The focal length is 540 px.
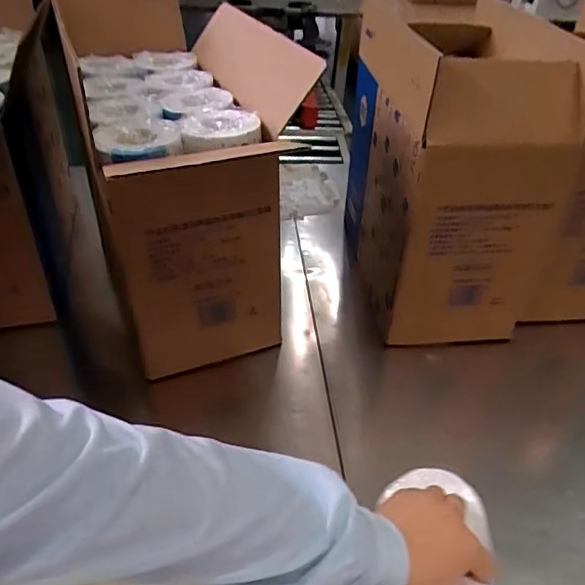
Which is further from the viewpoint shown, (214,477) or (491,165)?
(491,165)

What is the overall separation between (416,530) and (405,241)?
0.409m

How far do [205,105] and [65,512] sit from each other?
56.1 centimetres

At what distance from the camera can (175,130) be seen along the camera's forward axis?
612 millimetres

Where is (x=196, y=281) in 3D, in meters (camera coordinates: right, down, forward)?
(-0.124, -0.014, 0.692)

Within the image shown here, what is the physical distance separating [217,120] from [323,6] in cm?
152.6

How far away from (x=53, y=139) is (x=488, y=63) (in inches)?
28.82

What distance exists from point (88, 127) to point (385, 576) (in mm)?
478

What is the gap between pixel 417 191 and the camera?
26.08 inches

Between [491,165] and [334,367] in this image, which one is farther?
[334,367]

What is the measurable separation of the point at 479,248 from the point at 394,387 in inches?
10.62

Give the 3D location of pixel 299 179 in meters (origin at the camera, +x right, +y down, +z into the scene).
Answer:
(0.017, -0.268, 1.265)

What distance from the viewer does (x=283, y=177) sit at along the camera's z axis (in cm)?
125.8

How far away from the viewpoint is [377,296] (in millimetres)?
849

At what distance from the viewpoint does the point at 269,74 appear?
801 mm

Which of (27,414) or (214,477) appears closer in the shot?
(27,414)

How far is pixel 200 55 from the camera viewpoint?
0.816m

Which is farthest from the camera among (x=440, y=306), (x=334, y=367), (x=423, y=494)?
(x=334, y=367)

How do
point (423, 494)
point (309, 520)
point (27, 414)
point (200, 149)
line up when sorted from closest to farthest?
point (27, 414) → point (309, 520) → point (423, 494) → point (200, 149)

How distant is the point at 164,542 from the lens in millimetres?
270

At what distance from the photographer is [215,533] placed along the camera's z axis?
0.925 feet

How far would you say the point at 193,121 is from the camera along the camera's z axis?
0.638 m

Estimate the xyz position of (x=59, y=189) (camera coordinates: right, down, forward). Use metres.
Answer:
(-0.427, -0.190, 0.982)
